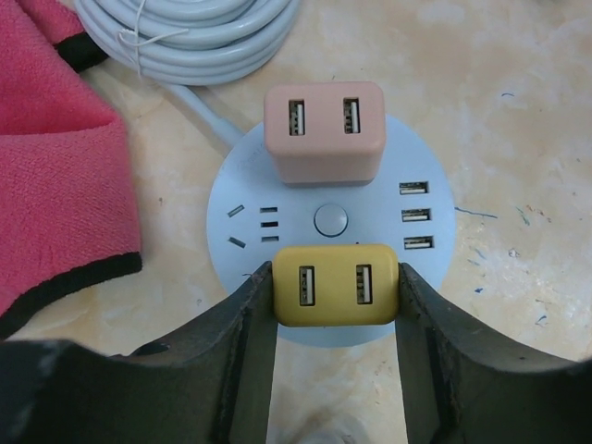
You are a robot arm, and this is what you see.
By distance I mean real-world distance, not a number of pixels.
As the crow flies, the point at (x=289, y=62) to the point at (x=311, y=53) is 1.3 centimetres.
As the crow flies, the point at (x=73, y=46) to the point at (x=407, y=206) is 17.6 centimetres.
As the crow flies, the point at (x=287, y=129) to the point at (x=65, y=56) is 13.9 centimetres.
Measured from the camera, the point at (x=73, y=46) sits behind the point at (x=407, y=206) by 3.3 centimetres.
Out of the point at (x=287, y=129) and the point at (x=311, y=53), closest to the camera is the point at (x=287, y=129).
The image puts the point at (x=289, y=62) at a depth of 21.3 centimetres.
